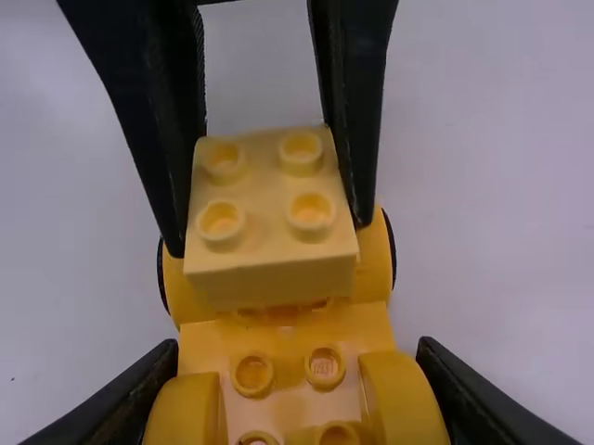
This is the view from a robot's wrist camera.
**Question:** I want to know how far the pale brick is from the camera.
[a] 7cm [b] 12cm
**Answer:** [a] 7cm

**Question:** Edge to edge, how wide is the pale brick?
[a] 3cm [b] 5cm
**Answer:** [a] 3cm

